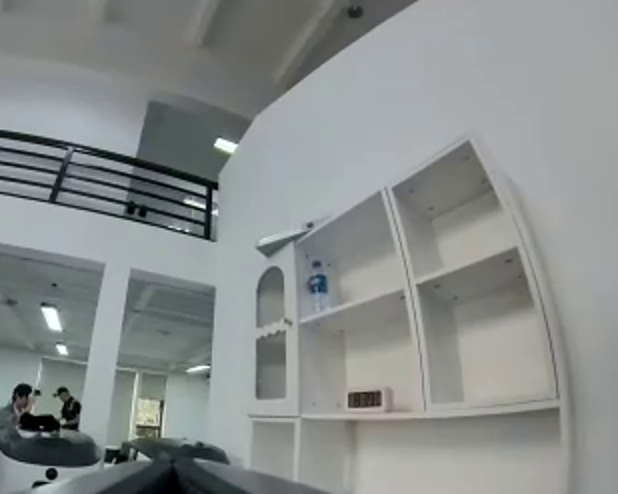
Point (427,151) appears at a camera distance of 121.3 cm.
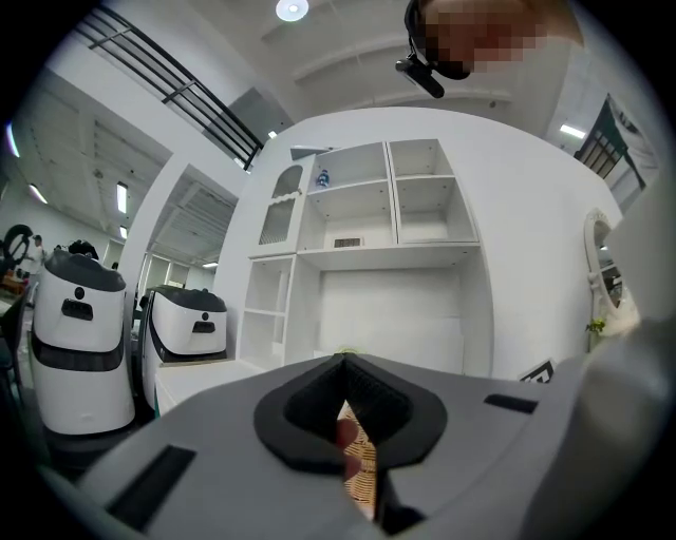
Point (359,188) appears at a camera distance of 66.4 cm.
